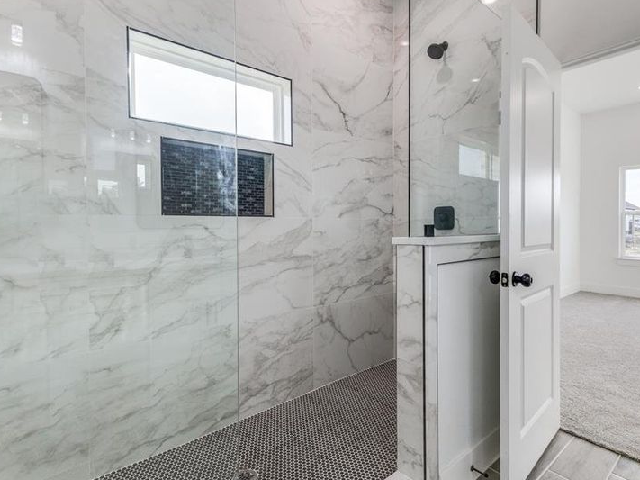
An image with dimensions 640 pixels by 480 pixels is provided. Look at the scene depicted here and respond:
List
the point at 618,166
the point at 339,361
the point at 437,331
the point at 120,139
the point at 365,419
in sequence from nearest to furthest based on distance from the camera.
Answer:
the point at 437,331
the point at 120,139
the point at 365,419
the point at 339,361
the point at 618,166

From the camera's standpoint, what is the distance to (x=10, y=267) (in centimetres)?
146

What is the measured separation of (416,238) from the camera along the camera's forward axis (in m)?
1.31

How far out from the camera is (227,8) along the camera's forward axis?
1.85 m

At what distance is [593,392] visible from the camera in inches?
83.4

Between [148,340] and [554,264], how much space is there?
2.02m

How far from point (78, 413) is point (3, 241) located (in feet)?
2.50

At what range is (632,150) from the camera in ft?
15.4

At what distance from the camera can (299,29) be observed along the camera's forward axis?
2.20 m

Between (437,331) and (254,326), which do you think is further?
(254,326)

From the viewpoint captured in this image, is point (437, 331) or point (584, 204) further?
point (584, 204)

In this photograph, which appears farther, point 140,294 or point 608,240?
point 608,240

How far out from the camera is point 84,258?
1.59 m

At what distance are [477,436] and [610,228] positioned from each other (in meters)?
5.20

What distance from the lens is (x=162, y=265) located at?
69.2 inches

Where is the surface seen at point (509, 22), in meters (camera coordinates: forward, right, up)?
(1.24, 0.72, 0.82)

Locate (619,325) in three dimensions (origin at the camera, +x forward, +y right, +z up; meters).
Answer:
(3.50, 3.24, -0.92)

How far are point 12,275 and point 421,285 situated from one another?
1.58 metres

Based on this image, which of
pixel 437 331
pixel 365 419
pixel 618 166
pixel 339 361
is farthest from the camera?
pixel 618 166

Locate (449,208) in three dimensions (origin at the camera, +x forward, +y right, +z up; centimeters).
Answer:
(194, 75, 18)

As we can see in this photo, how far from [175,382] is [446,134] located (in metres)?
1.97

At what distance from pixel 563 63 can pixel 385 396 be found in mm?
2211

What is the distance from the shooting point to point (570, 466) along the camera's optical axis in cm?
150
